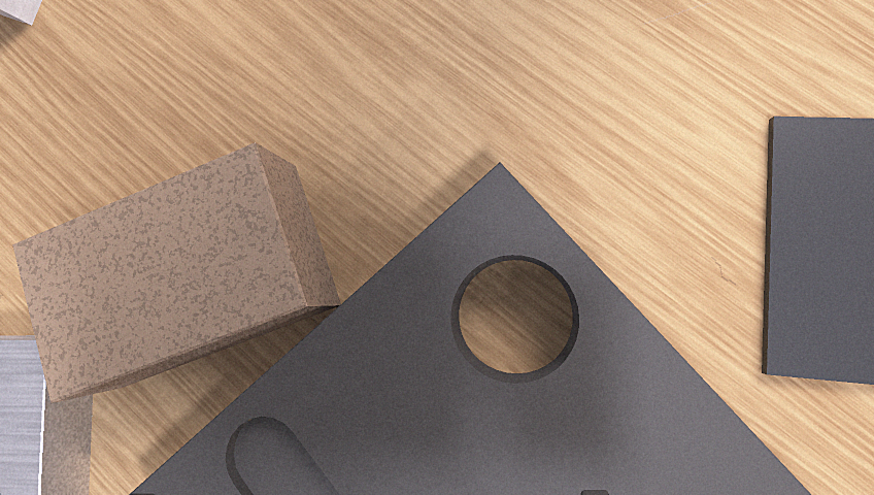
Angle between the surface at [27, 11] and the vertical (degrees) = 18
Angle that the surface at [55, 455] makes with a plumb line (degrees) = 0
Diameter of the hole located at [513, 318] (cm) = 3.8
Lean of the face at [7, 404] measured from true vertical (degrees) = 90
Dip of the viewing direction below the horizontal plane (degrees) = 80
